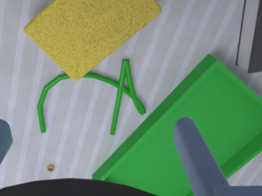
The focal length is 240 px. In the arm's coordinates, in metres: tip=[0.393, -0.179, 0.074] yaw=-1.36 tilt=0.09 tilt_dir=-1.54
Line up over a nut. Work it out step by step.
Nut: pixel (50, 169)
Going straight down, the gripper lands at: (89, 62)
Error right in the picture: about -0.063 m
Error up in the picture: about -0.173 m
Picture right, in the arm's axes = (cos(yaw), sin(yaw)) = (cos(-1.36), sin(-1.36)) = (0.209, -0.978)
Picture up, in the arm's axes = (-sin(yaw), cos(yaw)) = (0.978, 0.209)
Move = error right * picture right + error up * picture up = -0.063 * (0.209, -0.978) + (-0.173) * (0.978, 0.209) = (-0.182, 0.025) m
Target = tip + move = (0.393, -0.179) + (-0.182, 0.025) = (0.211, -0.154) m
Length of the move = sqrt((-0.182)^2 + 0.025^2) = 0.184 m
Already lined up (within 0.02 m)? 0.184 >= 0.02, so no
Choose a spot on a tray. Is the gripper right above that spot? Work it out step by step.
Tray: pixel (217, 122)
Going straight down, the gripper lands at: (89, 62)
Error right in the picture: about 0.171 m
Error up in the picture: about -0.107 m
Picture right, in the arm's axes = (cos(yaw), sin(yaw)) = (cos(-1.36), sin(-1.36)) = (0.209, -0.978)
Picture up, in the arm's axes = (-sin(yaw), cos(yaw)) = (0.978, 0.209)
Move = error right * picture right + error up * picture up = 0.171 * (0.209, -0.978) + (-0.107) * (0.978, 0.209) = (-0.069, -0.190) m
Target = tip + move = (0.393, -0.179) + (-0.069, -0.190) = (0.324, -0.369) m
Length of the move = sqrt((-0.069)^2 + (-0.190)^2) = 0.202 m
Lined up (within 0.02 m)? 0.202 >= 0.02, so no
